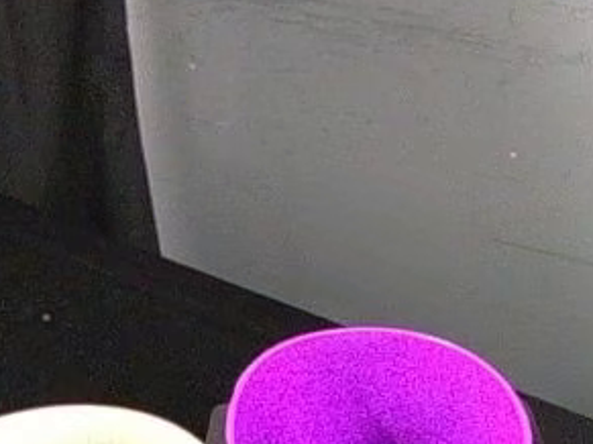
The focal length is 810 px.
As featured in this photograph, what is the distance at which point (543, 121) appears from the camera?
73.1 centimetres

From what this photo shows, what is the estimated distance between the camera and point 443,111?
787 mm

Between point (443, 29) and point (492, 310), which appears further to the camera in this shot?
point (492, 310)

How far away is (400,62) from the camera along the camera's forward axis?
79.8 cm

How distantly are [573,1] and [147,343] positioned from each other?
0.457 meters

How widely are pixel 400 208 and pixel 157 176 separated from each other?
14.67 inches

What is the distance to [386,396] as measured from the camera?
167 mm

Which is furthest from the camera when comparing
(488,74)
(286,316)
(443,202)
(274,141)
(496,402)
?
(274,141)

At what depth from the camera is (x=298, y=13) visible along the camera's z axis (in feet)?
2.797

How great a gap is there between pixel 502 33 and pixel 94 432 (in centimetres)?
54.0

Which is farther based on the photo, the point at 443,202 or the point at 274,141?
the point at 274,141

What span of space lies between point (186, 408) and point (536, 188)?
1.407 ft

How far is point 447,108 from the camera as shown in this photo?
78.5 centimetres

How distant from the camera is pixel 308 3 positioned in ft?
2.760

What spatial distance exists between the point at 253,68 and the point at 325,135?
0.118 meters

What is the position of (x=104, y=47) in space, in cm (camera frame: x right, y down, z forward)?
(-21.9, -20.0, 90.7)

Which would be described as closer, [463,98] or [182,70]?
[463,98]

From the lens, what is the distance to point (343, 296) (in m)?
0.950

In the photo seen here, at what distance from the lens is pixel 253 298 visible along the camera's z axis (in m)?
0.580

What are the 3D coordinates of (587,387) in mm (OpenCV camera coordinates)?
(287, 162, 801)

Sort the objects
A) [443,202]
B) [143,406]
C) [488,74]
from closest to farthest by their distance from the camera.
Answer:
[143,406], [488,74], [443,202]

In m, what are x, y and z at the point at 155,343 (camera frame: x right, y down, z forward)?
(-0.090, 0.077, 0.531)

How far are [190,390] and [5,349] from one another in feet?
0.422
